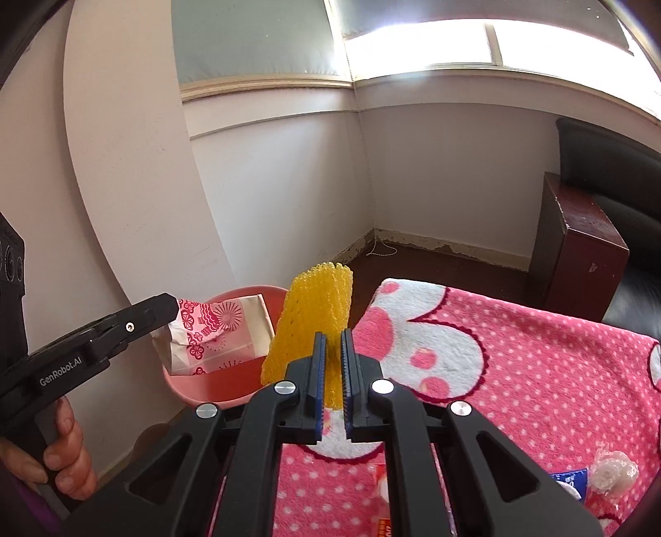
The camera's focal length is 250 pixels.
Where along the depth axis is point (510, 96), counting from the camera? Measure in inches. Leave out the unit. 26.4
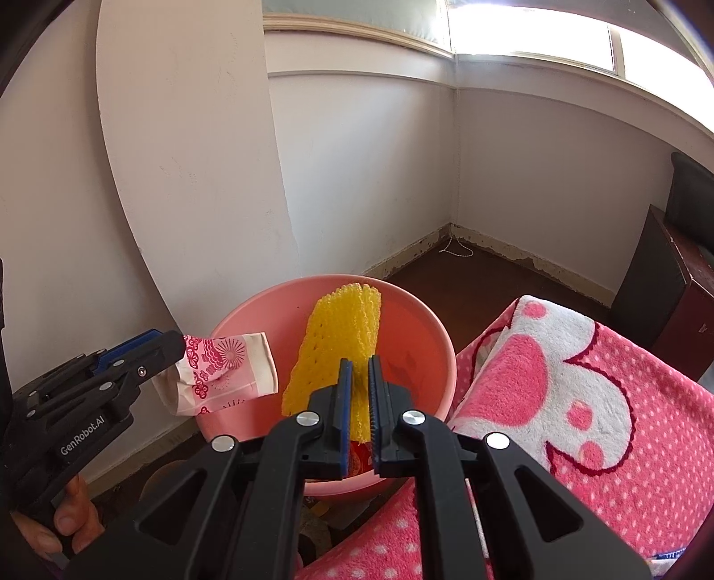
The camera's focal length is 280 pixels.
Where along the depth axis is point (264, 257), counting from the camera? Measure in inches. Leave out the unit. 19.4
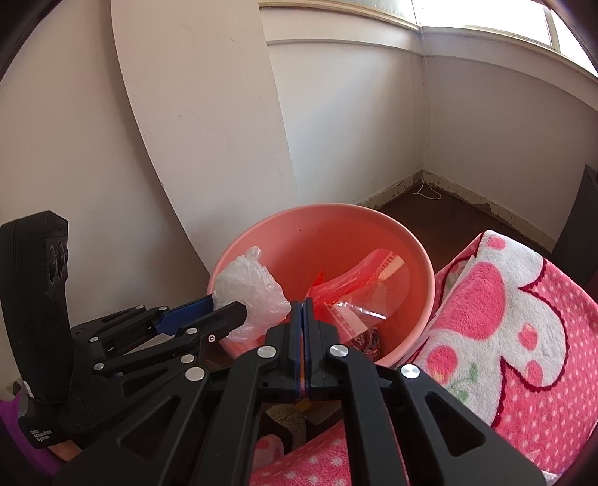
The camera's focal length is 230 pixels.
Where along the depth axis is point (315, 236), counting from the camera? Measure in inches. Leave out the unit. 12.5
